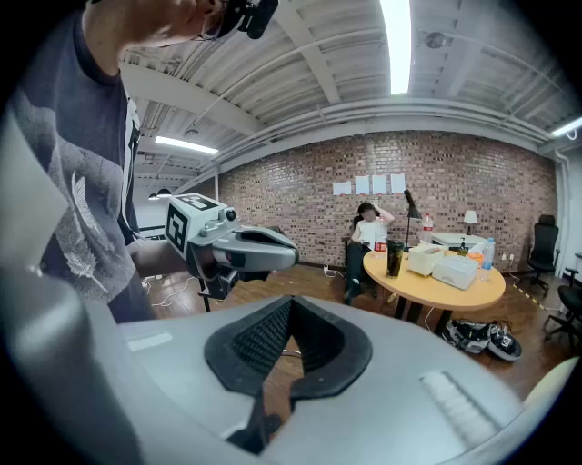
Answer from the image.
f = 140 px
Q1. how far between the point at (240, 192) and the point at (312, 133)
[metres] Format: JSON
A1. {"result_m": 2.18}

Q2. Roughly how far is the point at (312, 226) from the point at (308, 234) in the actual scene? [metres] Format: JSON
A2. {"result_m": 0.17}

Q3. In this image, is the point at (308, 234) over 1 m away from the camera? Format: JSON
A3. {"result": true}

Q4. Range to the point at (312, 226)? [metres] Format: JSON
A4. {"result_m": 2.51}

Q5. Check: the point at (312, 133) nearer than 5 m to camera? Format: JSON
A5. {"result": true}

